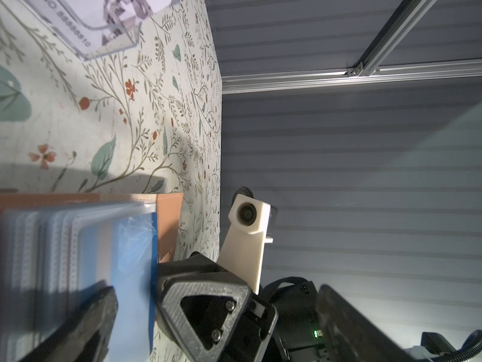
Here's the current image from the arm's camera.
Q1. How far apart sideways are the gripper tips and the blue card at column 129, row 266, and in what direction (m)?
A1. 0.046 metres left to line up with the blue card at column 129, row 266.

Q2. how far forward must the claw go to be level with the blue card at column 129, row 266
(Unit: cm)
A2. Estimated 1.9 centimetres.

